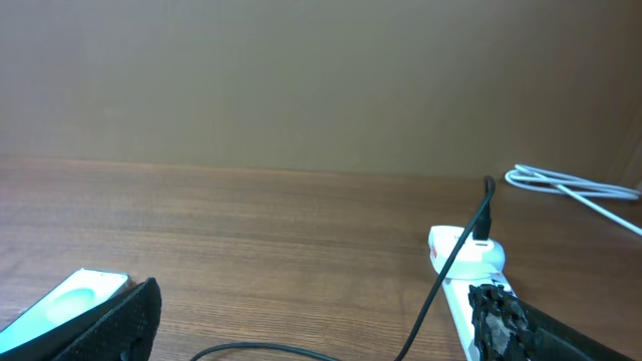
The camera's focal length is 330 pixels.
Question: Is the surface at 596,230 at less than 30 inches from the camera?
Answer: Yep.

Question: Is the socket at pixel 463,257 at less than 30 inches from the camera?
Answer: Yep.

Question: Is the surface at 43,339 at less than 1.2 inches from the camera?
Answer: Nope.

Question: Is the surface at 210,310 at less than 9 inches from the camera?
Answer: Nope.

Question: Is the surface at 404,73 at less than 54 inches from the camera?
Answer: Yep.

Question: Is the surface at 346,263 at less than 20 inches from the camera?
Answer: Yep.

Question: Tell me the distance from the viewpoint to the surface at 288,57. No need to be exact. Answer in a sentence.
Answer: The camera depth at the surface at 288,57 is 22 inches.

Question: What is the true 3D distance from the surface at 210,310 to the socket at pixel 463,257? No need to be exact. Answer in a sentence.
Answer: Measured in 3D, the distance from the surface at 210,310 to the socket at pixel 463,257 is 10 inches.

